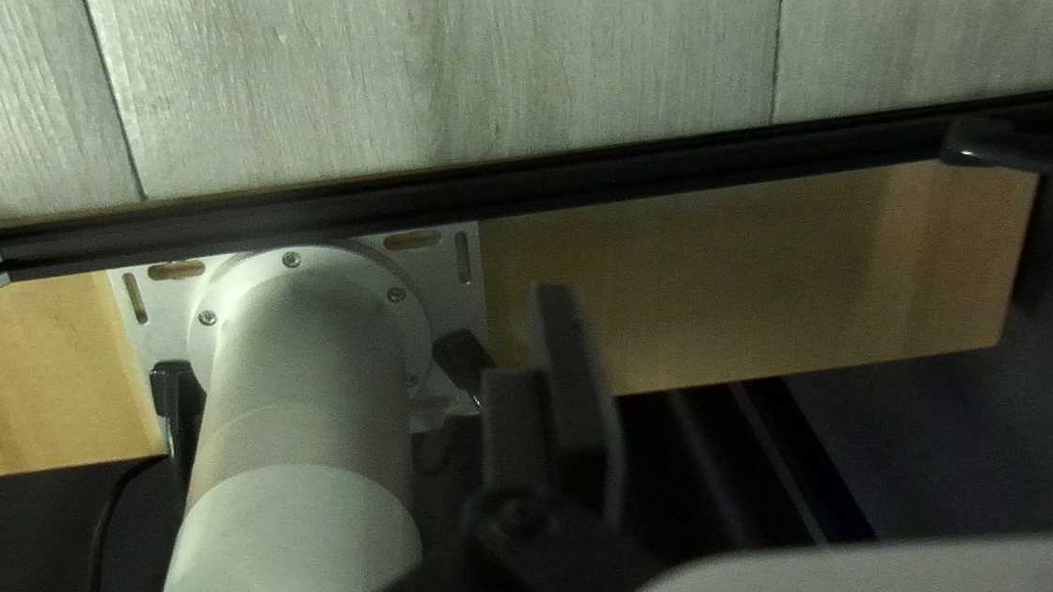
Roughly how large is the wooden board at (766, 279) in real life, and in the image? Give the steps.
Real span ~ 28.7 cm
Edge pixels: (488, 316), (1020, 246)
Span in pixels = sqrt((1020 - 488)**2 + (316 - 246)**2) = 537 px
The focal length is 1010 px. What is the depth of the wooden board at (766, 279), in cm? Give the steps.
Depth = focal length * real span / span in pixels = 1010 * 28.7 / 537 = 54.0 cm
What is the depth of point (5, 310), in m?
0.516
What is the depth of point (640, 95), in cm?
47.9
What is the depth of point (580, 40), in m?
0.462
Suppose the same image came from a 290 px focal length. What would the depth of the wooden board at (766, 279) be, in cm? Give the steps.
Depth = focal length * real span / span in pixels = 290 * 28.7 / 537 = 15.5 cm
